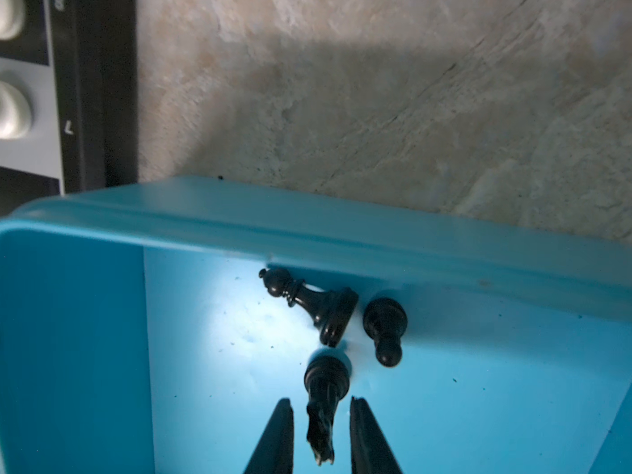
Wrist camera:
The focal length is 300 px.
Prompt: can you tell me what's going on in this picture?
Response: a gripper is reaching into a blue plastic bin that holds a few black chess pieces, with a chessboard edge and a stone-like surface beside it.

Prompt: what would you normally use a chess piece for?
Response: it's moved around a board to play a game of chess.

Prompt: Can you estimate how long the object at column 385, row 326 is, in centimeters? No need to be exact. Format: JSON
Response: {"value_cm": 2}

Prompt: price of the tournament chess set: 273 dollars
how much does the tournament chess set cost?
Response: 273 dollars

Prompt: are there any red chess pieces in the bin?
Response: no, the pieces in the bin are all black.

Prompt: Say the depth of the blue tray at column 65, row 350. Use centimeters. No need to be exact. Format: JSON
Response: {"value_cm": 9}

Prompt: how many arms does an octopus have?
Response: an octopus has eight arms.

